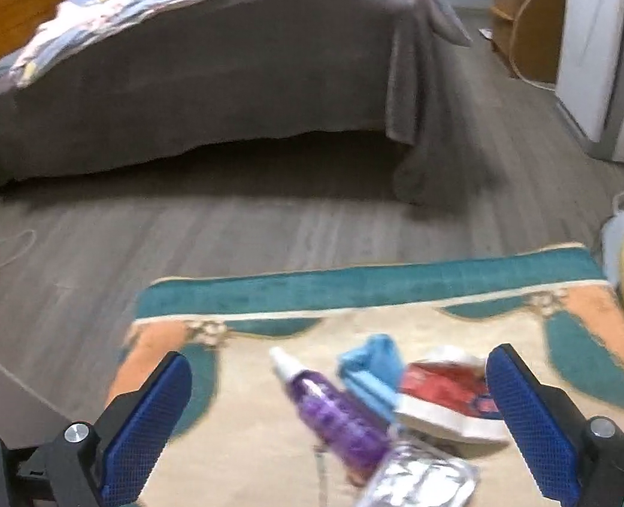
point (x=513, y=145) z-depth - 92.3 cm
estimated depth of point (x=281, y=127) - 79.9 cm
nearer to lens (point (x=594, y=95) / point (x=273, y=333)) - Point (x=273, y=333)
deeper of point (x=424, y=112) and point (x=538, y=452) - Point (x=424, y=112)
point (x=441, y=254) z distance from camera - 68.4 cm
